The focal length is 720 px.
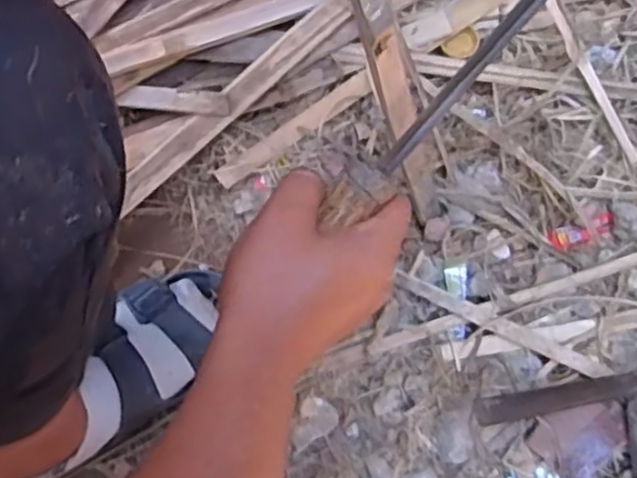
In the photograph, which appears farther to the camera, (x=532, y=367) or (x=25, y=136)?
(x=532, y=367)

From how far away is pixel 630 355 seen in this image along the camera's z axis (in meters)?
0.658

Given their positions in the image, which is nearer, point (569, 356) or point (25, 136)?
point (25, 136)

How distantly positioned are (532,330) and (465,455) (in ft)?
0.427

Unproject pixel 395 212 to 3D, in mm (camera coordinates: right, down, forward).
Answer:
(43, -15, 393)

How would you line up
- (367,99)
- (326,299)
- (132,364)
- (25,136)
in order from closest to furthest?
(25,136) < (326,299) < (132,364) < (367,99)

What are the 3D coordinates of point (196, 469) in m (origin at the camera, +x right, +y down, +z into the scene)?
(-0.052, 0.098, 0.310)

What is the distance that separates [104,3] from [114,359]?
31.1cm

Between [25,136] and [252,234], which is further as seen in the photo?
[252,234]

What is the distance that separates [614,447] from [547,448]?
59 millimetres

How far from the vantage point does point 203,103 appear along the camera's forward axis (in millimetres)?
667

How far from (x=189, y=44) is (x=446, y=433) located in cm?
41.9

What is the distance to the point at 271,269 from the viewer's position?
36.9 centimetres

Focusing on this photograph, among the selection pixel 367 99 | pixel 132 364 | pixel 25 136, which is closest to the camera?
pixel 25 136

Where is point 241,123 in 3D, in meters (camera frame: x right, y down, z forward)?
(-0.074, -0.112, 0.698)

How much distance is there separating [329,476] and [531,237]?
11.52 inches

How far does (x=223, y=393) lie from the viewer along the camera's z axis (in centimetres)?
33.6

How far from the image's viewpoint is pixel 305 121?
27.43 inches

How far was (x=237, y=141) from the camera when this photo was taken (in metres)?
0.694

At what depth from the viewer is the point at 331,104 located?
697 mm

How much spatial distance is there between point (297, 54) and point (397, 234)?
33.9 cm

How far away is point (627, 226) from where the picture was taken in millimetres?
676

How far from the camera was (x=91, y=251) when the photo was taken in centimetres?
36.8
